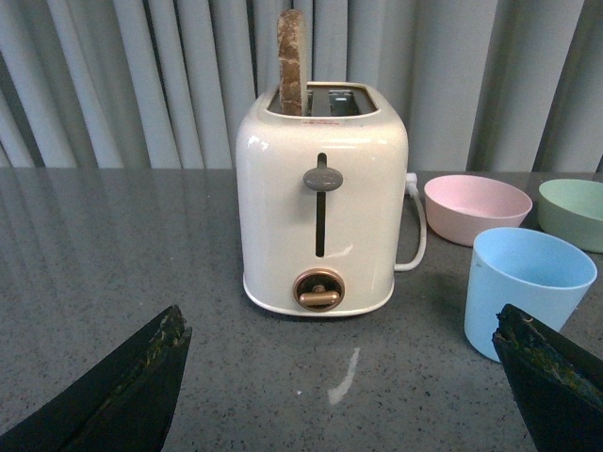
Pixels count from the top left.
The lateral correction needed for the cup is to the right.
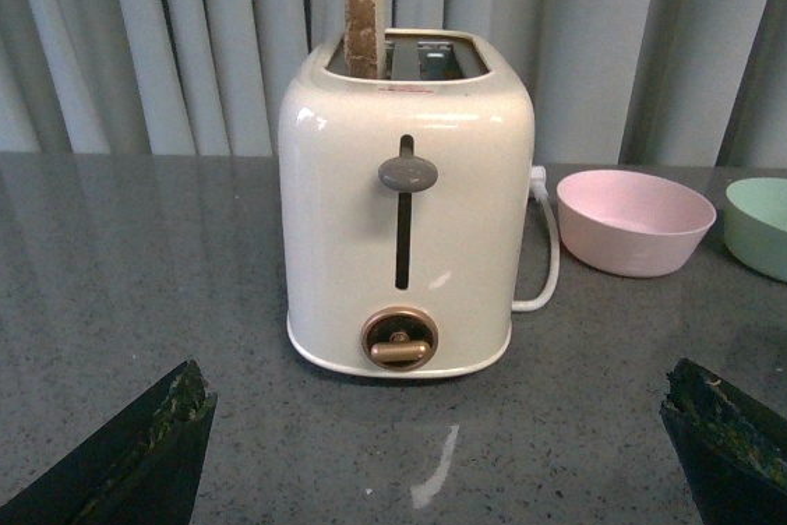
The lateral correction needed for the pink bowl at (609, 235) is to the right.
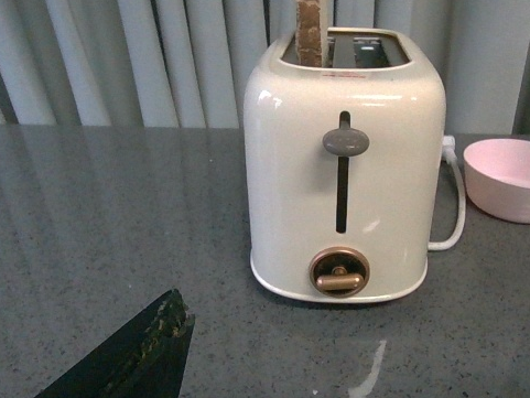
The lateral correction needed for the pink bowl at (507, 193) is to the right.
